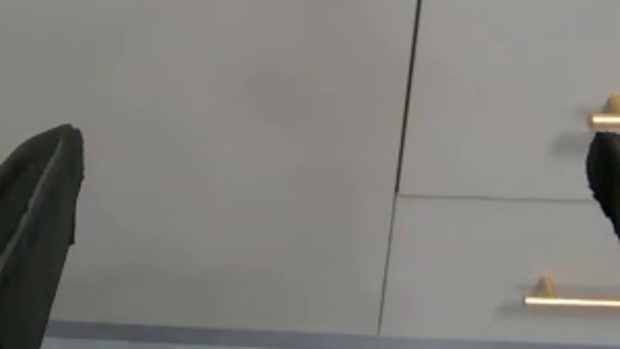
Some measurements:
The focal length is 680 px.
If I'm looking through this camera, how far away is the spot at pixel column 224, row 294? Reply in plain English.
The distance between the lens and the spot at pixel column 224, row 294 is 65.0 cm.

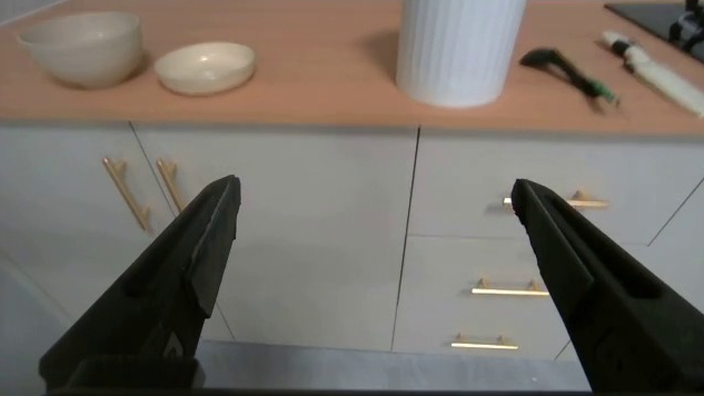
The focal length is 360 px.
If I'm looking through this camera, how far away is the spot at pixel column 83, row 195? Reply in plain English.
The distance between the lens and the spot at pixel column 83, row 195 is 56.0 cm.

